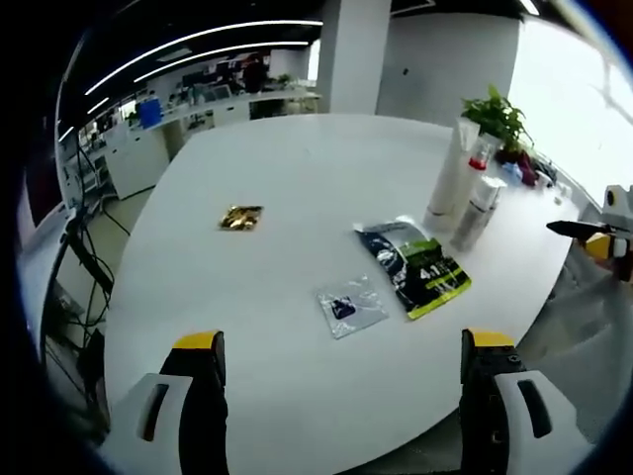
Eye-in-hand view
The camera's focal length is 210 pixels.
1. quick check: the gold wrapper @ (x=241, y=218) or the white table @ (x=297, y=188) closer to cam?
The gold wrapper
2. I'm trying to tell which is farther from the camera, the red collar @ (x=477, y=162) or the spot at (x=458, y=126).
The red collar @ (x=477, y=162)
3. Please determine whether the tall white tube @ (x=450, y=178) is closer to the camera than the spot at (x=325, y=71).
Yep
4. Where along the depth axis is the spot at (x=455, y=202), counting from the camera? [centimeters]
28.9 cm
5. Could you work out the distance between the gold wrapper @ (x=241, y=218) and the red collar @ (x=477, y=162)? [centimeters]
38.3 cm
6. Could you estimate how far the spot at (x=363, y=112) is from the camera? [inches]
98.1 in
